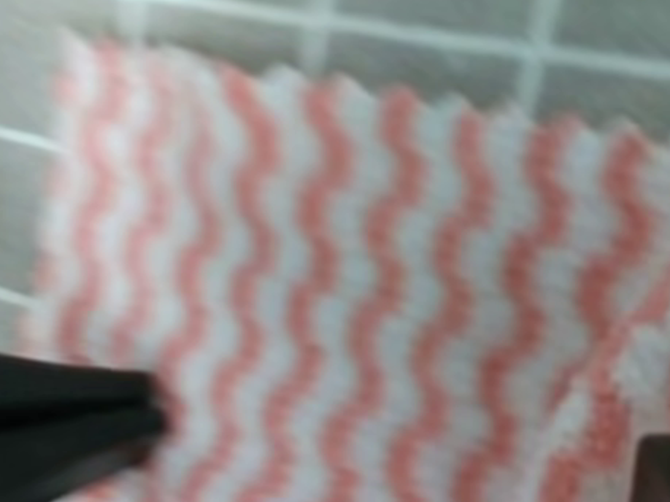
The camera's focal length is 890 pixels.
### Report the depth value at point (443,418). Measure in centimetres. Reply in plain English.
Roughly 17.8 cm from the viewpoint.

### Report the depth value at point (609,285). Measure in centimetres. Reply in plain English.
Roughly 16.6 cm from the viewpoint.

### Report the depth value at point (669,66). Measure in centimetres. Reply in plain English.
Roughly 17.8 cm from the viewpoint.

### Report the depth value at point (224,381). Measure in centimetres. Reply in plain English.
Roughly 20.3 cm from the viewpoint.

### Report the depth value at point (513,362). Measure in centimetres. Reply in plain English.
Roughly 17.2 cm from the viewpoint.

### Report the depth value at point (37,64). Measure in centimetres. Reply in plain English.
Roughly 23.8 cm from the viewpoint.

